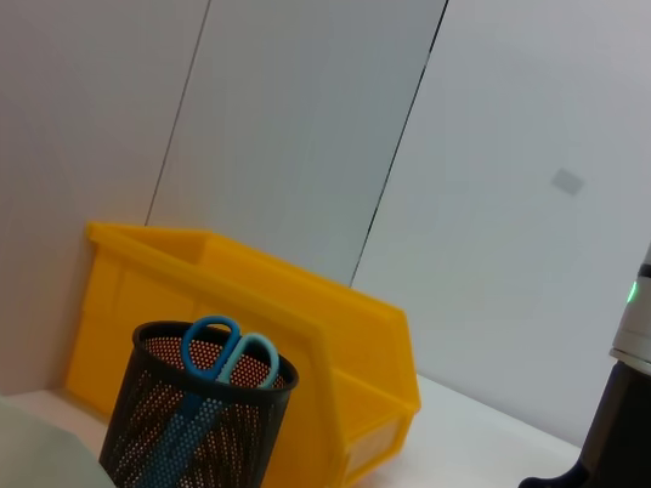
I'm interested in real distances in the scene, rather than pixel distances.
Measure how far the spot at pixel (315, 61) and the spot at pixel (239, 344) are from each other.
Estimated: 35.0 cm.
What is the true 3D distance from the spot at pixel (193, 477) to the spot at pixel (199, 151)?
Around 29.2 cm.
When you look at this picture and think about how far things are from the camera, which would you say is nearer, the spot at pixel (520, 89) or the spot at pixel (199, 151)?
The spot at pixel (199, 151) is closer.
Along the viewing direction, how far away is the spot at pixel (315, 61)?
Roughly 66.0 cm.
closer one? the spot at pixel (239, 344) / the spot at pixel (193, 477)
Looks like the spot at pixel (193, 477).
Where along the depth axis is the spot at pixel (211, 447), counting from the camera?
That's 33.0 cm.
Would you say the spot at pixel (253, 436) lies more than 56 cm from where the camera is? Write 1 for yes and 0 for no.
0
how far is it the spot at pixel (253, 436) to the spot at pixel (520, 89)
Somewhere around 60.5 cm.
